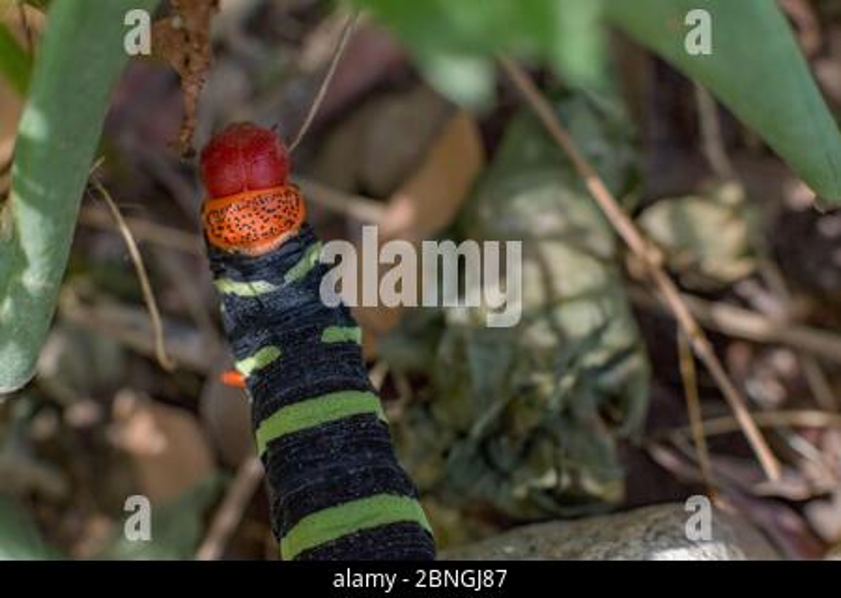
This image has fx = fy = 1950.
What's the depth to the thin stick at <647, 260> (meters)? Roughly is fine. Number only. 0.31
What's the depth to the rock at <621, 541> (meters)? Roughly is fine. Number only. 0.28
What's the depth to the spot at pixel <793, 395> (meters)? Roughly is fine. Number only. 0.33
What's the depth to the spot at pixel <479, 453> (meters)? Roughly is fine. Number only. 0.30
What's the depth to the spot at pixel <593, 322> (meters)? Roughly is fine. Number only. 0.30
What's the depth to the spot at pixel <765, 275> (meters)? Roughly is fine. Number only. 0.33
